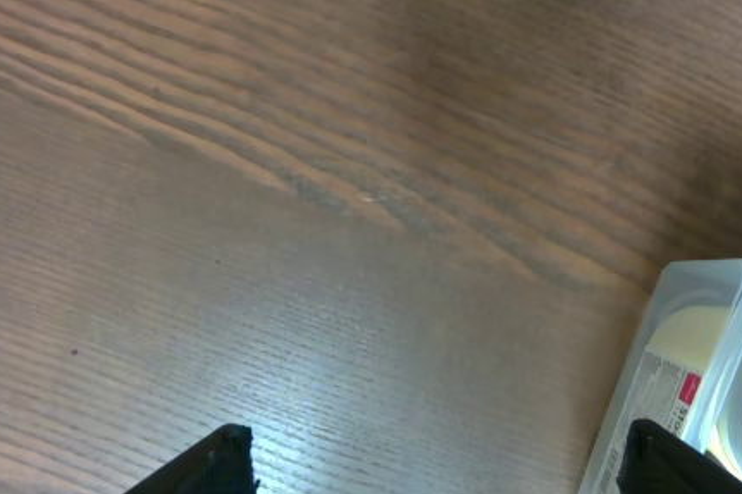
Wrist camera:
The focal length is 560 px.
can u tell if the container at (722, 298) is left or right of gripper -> I'd say right.
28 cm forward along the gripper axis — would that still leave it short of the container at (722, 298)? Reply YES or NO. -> NO
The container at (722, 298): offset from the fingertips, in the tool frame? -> Move the gripper 12.0 cm right, 4.3 cm down and 12.3 cm forward.
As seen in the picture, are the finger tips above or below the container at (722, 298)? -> The finger tips appear below the container at (722, 298) in the picture.
